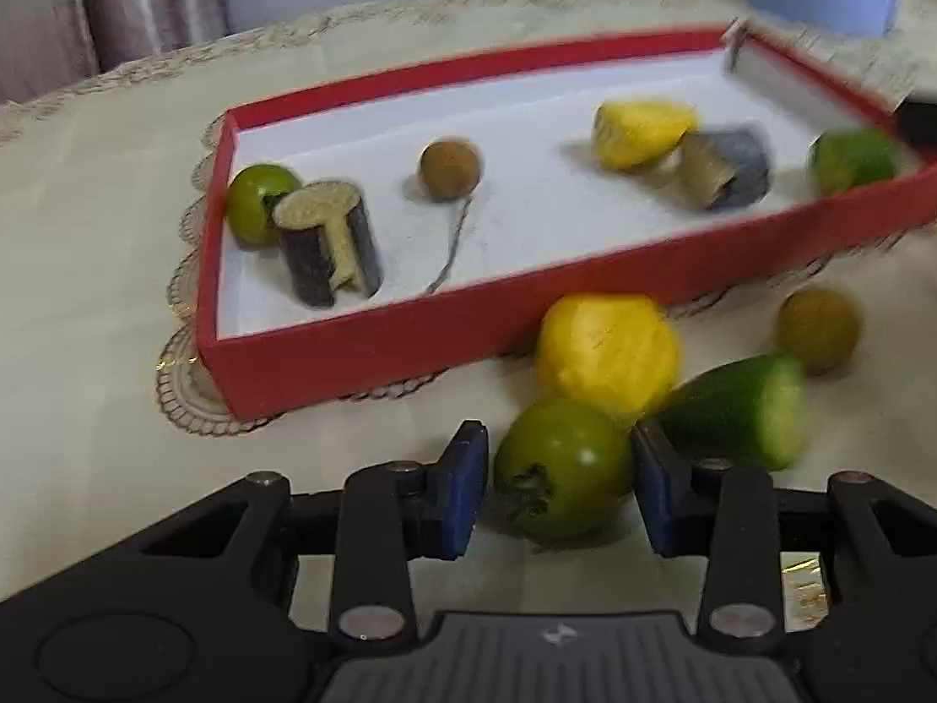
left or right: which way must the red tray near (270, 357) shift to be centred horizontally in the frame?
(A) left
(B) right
B

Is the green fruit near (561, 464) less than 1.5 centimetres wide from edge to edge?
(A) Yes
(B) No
B

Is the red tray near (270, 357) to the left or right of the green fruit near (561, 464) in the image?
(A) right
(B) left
B

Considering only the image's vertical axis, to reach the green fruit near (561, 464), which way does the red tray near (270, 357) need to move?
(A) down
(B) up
A

